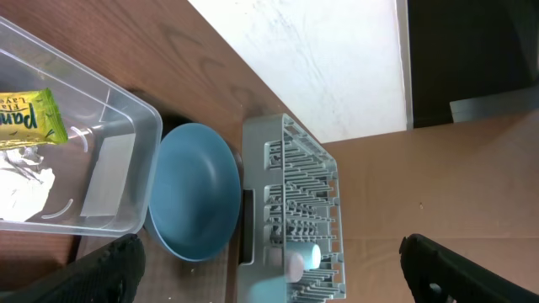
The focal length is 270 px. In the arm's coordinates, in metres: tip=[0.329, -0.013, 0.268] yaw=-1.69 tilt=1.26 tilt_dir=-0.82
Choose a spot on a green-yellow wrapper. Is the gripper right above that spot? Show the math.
Green-yellow wrapper: at (30, 119)
Going straight down, the gripper lands: left of the image
Offset right in the image ≈ 0.004 m
Offset up in the image ≈ 0.103 m
Image right, in the arm's axes = (cos(yaw), sin(yaw)) = (cos(-1.69), sin(-1.69)) = (-0.119, -0.993)
Image up, in the arm's axes = (-sin(yaw), cos(yaw)) = (0.993, -0.119)
Move = offset right · image right + offset up · image up = 0.004 · (-0.119, -0.993) + 0.103 · (0.993, -0.119) = (0.102, -0.016) m
New position = tip + move = (0.329, -0.013) + (0.102, -0.016) = (0.431, -0.029) m
Length of the move = √(0.102² + (-0.016)²) = 0.103 m
Lined up (within 0.02 m)? 0.103 ≥ 0.02, so no
